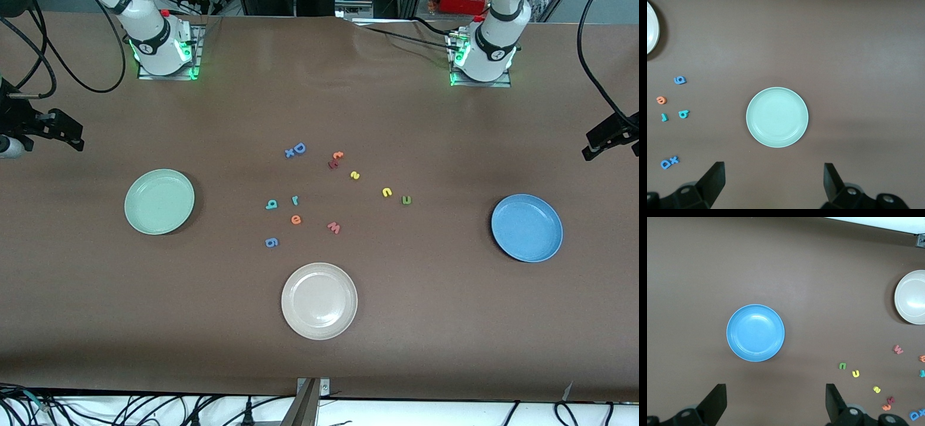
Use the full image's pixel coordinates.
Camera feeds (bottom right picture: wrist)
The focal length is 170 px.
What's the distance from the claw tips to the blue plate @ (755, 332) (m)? 0.445
